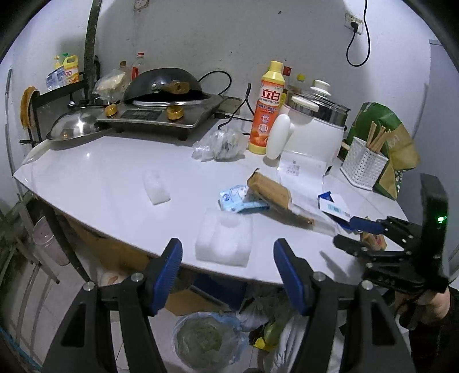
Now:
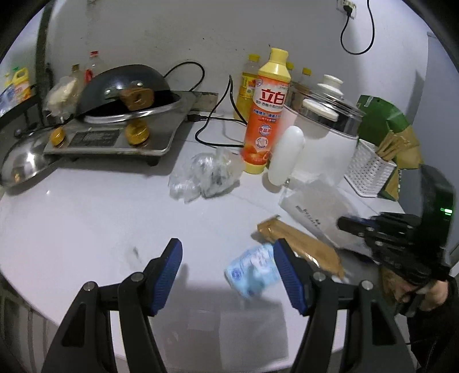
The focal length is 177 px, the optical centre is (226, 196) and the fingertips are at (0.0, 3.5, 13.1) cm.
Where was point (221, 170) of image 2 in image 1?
[228, 138]
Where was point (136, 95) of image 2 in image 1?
[177, 86]
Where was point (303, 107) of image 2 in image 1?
[293, 102]
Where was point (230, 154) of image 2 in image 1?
[238, 133]
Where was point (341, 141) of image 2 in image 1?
[327, 129]
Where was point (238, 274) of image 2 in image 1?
[227, 197]
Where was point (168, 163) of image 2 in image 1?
[194, 140]
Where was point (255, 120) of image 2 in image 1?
[258, 112]
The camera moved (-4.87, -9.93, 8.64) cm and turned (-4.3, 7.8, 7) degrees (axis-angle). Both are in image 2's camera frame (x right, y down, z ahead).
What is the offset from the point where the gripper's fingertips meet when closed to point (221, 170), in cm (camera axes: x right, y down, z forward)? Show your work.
In image 1: (228, 138)
Lens distortion: small
With the camera's turn undone = (228, 138) rotated by (4.3, -7.8, -7) degrees = (195, 124)
Parallax in y = 124 - 170 = -46 px
Pixels from centre = 124 - 196 = -72 px
Depth = (focal length · move down - pixels from centre · move ahead) / parallax = (177 · (-9.93) - (-72) · 8.64) / (-46) = (-1757.61 - (-622.08)) / (-46) = -1135.53 / (-46) = 24.7 cm
Right of the camera = (x - centre x) · depth / focal length = (221 - 226) · 24.7 / 177 = -0.7 cm
Down from the camera = (y - centre y) · depth / focal length = (170 - 196) · 24.7 / 177 = -3.6 cm
From the fingertips = (right, down, depth) - fingertips = (-0.7, -3.6, 24.7) - (0.0, 3.5, 13.1) = (-0.7, -7.1, 11.6) cm
Would closing now pinch that exact spot? no
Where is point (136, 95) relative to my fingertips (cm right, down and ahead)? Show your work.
In image 1: (177, 86)
Lens distortion: too large to triangulate
Depth by eye ≈ 16.0 cm
Right of the camera ≈ -10.4 cm
Down from the camera ≈ -11.5 cm
From the fingertips = (right, down, depth) - fingertips = (-10.4, -11.5, 16.0) - (0.0, 3.5, 13.1) = (-10.4, -15.0, 2.9) cm
Would closing now pinch that exact spot? no
